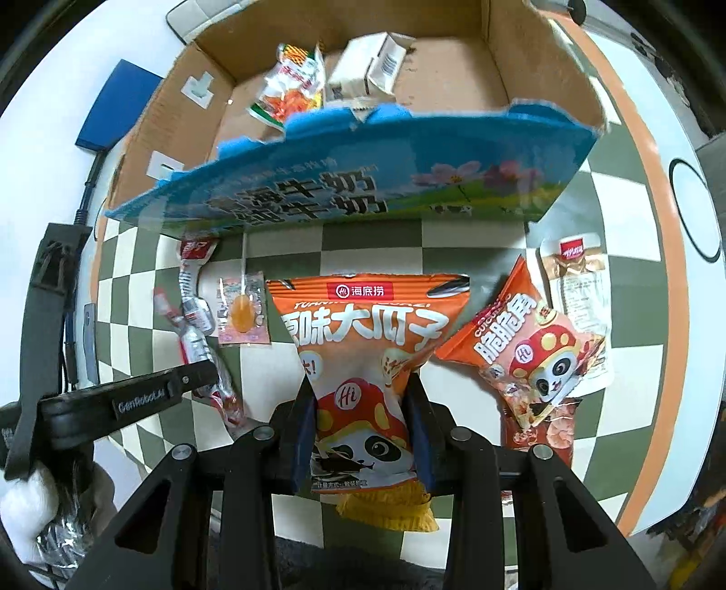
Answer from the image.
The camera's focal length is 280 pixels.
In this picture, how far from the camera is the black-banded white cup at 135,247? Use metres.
Can't see any black-banded white cup
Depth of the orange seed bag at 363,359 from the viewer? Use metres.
0.094
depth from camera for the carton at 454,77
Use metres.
0.184
